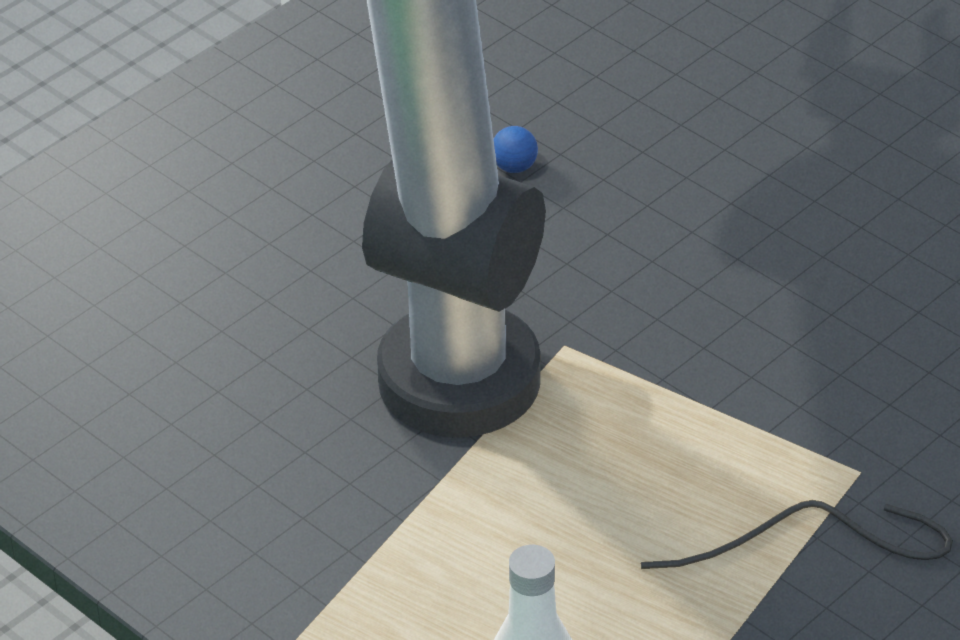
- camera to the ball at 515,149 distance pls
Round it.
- The depth is 9 feet.
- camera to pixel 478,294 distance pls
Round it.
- The depth is 8 feet.
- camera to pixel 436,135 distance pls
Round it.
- The depth is 7 feet.
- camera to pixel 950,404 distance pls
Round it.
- The depth is 8 feet.
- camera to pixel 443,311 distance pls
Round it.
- The depth is 8 feet.
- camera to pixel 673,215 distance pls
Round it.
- The depth is 9 feet.
